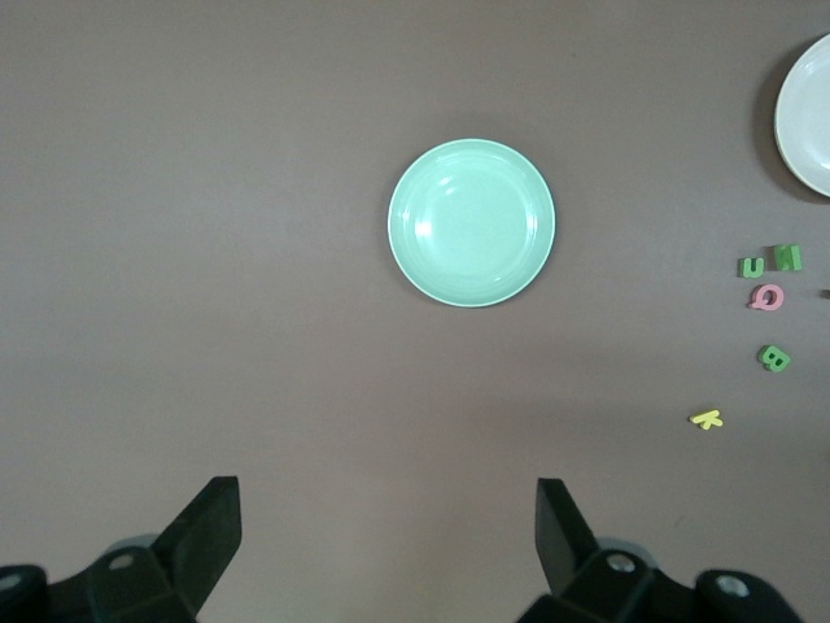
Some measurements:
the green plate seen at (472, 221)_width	20.1 cm
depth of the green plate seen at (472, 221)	62.0 cm
